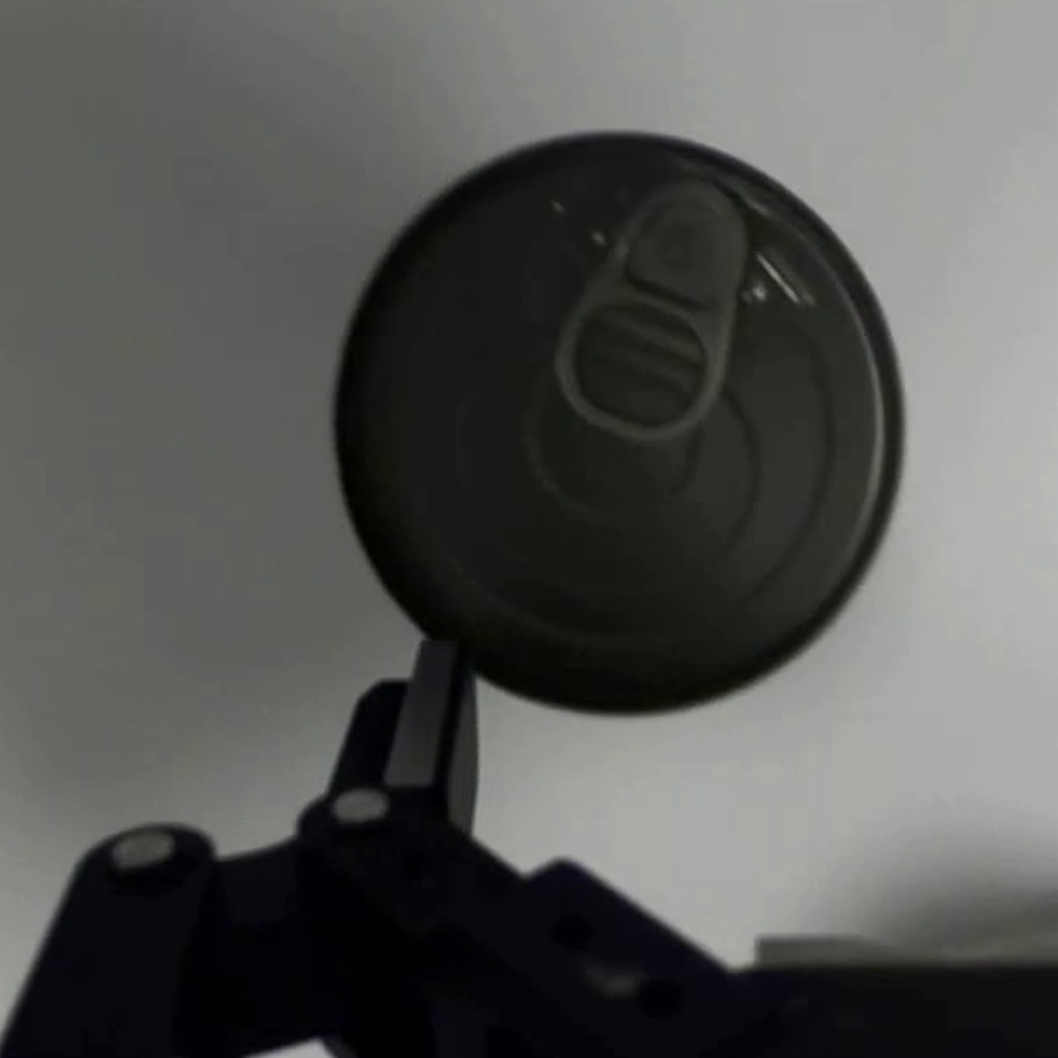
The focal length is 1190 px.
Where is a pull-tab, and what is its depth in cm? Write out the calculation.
Position in the image: (645, 341)
Edge pixels: (624, 437), (679, 185)
Size in pixels = √((679 − 624)² + (437 − 185)²) = 258 px
Real size ≈ 3.2 cm
Distance from the camera = focal length × real size ÷ size in pixels = 1190 × 3.2 ÷ 258 = 14.8 cm
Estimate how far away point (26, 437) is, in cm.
28.1
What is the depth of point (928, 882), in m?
0.268
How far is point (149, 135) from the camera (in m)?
0.264
